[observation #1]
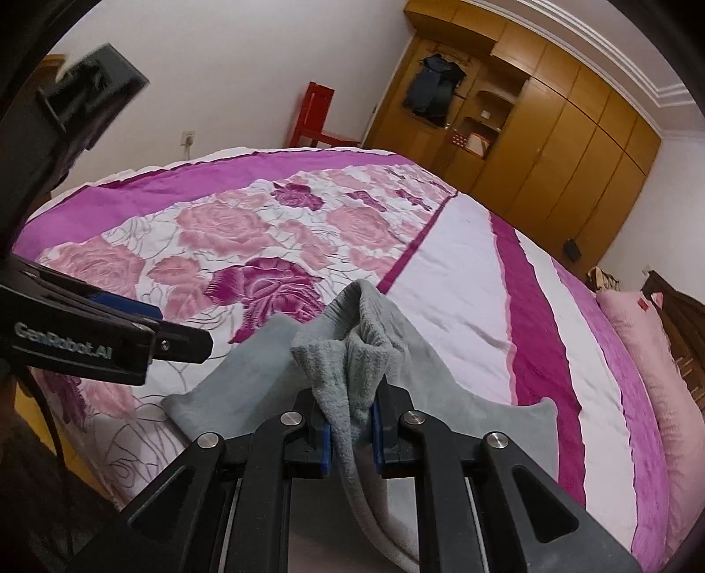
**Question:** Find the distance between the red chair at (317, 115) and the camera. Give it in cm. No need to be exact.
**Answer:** 182 cm

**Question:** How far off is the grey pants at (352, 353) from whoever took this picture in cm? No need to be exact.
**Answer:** 10 cm

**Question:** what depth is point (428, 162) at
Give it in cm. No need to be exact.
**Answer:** 289 cm

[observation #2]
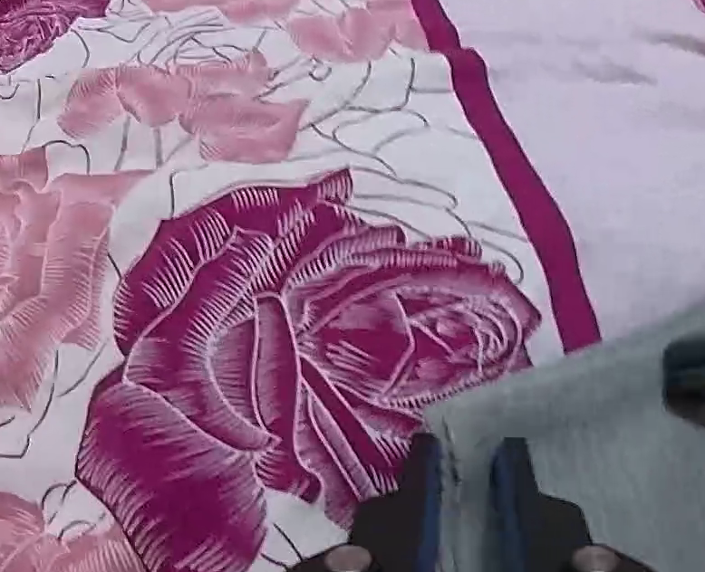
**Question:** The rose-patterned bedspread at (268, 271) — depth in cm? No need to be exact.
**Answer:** 15 cm

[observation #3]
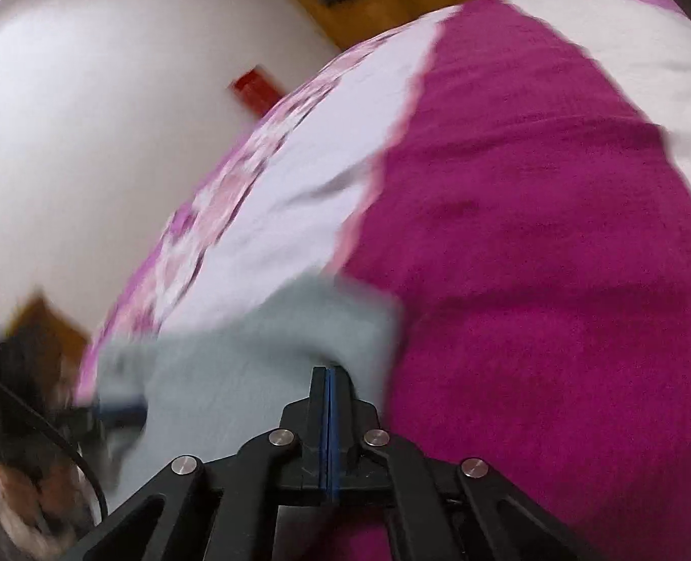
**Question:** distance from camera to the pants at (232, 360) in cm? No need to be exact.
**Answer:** 16 cm

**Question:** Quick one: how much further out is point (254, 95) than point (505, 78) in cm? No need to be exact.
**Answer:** 168 cm

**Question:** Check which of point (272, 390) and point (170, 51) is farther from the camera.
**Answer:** point (170, 51)

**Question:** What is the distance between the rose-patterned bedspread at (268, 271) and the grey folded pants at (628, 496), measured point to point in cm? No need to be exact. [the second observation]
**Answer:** 11 cm

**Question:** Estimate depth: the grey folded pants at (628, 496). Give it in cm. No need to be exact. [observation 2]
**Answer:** 12 cm

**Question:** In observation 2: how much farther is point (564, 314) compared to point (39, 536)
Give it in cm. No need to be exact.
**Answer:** 4 cm

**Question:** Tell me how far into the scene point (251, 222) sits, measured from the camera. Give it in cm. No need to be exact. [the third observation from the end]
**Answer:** 33 cm

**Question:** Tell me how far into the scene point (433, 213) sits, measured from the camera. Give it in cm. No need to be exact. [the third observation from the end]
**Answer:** 66 cm

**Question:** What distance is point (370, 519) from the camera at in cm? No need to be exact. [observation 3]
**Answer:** 8 cm

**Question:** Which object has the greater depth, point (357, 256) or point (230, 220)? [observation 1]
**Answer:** point (357, 256)

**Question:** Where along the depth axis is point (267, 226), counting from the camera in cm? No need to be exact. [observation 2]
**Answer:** 16 cm

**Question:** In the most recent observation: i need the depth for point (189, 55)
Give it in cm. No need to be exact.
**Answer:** 156 cm

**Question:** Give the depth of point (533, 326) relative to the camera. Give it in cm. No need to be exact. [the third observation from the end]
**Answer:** 45 cm

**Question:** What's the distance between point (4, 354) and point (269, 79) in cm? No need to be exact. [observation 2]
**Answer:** 14 cm

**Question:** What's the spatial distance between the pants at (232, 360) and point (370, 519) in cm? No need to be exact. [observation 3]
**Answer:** 12 cm

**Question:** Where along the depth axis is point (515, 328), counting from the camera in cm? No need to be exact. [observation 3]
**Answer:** 9 cm

